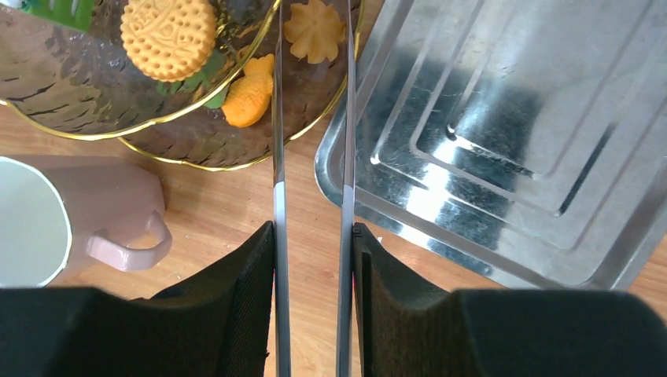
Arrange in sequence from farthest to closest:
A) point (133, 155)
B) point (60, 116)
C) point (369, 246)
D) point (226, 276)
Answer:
1. point (133, 155)
2. point (60, 116)
3. point (369, 246)
4. point (226, 276)

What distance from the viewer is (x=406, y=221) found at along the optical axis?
276 mm

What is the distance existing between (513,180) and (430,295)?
0.757 ft

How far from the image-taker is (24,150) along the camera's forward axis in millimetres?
320

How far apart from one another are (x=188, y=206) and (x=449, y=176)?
227mm

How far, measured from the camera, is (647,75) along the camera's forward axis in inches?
9.61

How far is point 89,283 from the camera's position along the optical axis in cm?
32.6

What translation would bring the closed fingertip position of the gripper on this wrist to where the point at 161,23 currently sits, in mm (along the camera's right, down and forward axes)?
(-74, -97, 11)

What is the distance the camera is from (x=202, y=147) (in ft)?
0.92

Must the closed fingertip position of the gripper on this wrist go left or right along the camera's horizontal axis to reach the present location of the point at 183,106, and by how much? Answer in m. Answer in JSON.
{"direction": "left", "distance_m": 0.060}

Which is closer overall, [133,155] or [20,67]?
[20,67]

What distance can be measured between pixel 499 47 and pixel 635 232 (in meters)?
0.17

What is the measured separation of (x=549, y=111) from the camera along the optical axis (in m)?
0.26

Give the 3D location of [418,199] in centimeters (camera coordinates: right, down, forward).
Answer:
(7.2, 1.0, 27.5)

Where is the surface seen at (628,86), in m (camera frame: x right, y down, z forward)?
(0.220, -0.074, 0.247)

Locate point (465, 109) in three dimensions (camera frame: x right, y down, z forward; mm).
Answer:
(106, -60, 264)

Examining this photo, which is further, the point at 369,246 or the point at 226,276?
the point at 369,246

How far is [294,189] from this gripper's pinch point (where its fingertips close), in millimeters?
143

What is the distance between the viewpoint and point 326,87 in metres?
0.26

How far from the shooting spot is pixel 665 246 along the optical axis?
0.26 metres

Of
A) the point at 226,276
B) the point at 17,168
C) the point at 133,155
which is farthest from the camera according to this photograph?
the point at 133,155

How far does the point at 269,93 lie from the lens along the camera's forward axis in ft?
0.87

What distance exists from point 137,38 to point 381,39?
17.3cm

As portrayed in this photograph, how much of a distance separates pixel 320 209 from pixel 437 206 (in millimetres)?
96

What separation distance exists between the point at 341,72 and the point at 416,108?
0.215ft

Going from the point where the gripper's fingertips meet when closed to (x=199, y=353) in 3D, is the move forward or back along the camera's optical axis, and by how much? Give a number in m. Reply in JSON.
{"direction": "back", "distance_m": 0.091}

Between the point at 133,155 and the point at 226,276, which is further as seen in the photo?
the point at 133,155
